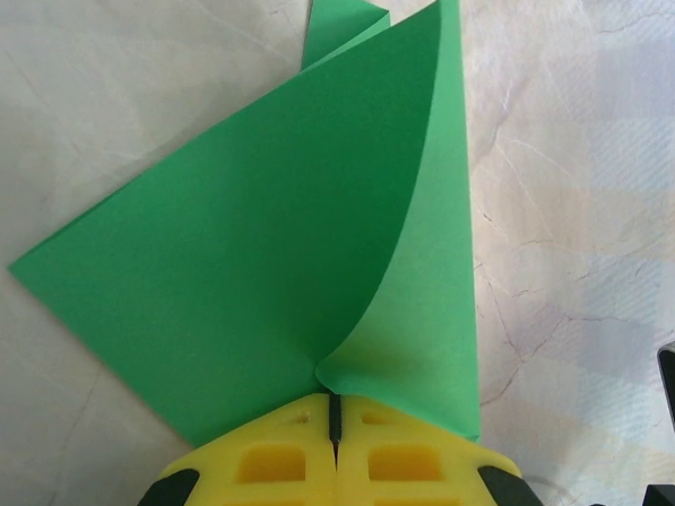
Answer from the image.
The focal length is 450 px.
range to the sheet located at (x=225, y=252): 7 cm
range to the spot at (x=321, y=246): 8 cm
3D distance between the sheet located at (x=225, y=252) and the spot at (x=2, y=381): 3 cm
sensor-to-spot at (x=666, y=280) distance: 29 cm
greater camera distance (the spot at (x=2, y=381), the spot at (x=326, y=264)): the spot at (x=326, y=264)
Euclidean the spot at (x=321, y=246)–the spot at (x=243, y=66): 3 cm
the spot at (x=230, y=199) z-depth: 7 cm
